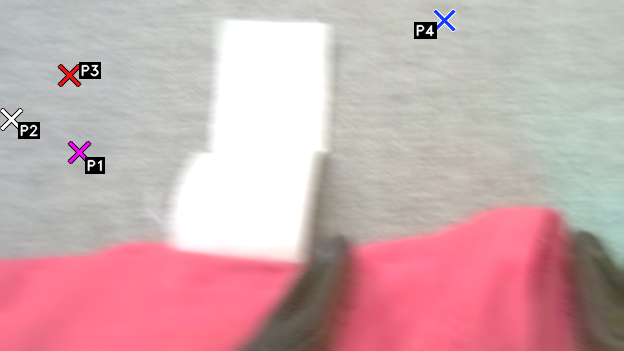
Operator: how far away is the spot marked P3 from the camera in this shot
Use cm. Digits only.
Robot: 15.1
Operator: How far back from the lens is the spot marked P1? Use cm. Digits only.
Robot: 14.0
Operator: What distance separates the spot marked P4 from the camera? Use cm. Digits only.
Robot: 13.2
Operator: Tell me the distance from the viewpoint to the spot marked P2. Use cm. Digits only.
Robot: 14.9
